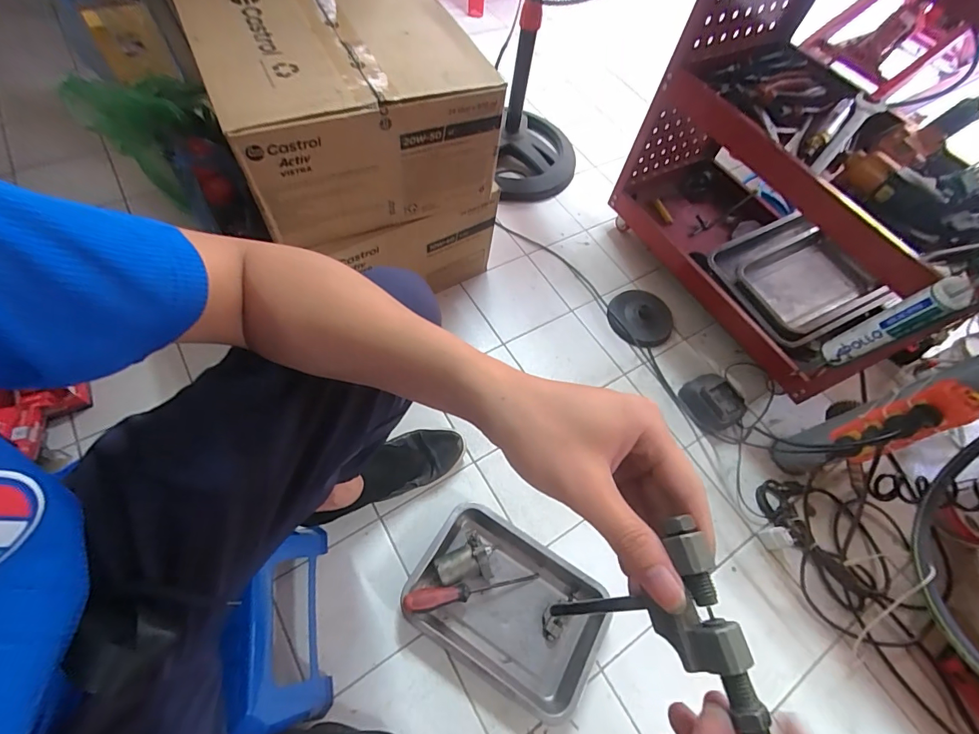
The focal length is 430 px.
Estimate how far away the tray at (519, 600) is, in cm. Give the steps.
Endpoints: (423, 554), (592, 667)
True size ~ 33.7 cm
Size in pixels = sqrt((592 - 423)**2 + (667 - 554)**2) = 203 px
Depth = focal length * true size / size in pixels = 430 * 33.7 / 203 = 71.4 cm
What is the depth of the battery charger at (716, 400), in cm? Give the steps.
Endpoints: (697, 376), (730, 428)
True size ~ 13.4 cm
Size in pixels = sqrt((730 - 697)**2 + (428 - 376)**2) = 62 px
Depth = focal length * true size / size in pixels = 430 * 13.4 / 62 = 92.9 cm
